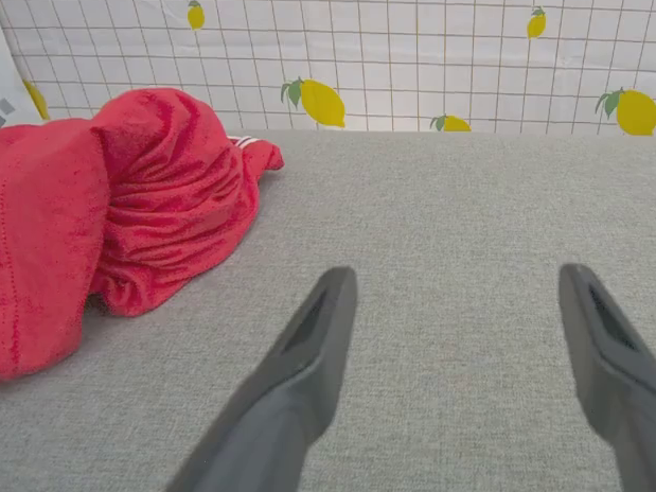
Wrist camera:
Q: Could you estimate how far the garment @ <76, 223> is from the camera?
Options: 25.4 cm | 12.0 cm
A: 25.4 cm
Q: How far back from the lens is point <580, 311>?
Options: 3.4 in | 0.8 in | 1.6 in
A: 3.4 in
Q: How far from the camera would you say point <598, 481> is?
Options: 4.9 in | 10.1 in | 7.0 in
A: 7.0 in
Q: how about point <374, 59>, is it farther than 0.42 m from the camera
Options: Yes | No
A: Yes
